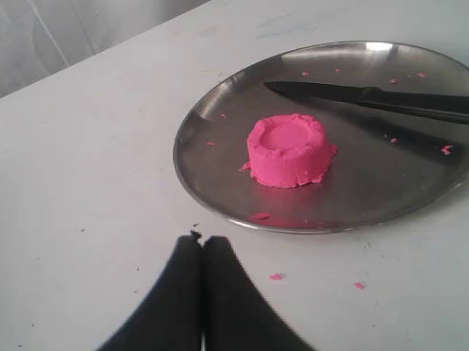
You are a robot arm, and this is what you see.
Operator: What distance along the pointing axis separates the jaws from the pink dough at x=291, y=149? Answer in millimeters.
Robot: Approximately 226 mm
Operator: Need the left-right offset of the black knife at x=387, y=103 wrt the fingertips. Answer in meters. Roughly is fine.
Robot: Right by 0.15 m
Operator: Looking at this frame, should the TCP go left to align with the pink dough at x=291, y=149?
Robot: No
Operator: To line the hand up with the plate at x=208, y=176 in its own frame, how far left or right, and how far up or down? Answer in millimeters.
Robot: Right by 7 mm; down by 91 mm
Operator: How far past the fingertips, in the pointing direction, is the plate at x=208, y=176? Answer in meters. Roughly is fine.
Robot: Approximately 0.26 m
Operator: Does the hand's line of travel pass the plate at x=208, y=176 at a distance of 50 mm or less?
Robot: No
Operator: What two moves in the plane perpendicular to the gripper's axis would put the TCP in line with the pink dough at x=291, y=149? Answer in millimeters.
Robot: Right by 69 mm; down by 53 mm
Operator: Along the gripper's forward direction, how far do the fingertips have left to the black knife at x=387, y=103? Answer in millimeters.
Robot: Approximately 257 mm
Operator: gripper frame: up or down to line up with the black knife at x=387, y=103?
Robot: Down
